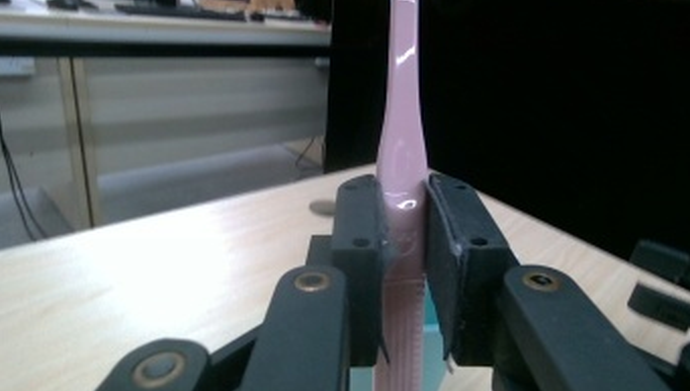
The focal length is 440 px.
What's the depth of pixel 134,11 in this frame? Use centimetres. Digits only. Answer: 143
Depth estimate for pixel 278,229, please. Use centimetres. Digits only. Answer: 52
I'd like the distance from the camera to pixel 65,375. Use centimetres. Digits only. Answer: 32
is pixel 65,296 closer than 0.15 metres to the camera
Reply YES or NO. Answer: NO
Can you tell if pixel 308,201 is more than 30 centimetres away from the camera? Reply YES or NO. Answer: YES
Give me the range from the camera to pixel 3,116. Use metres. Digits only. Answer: 1.19
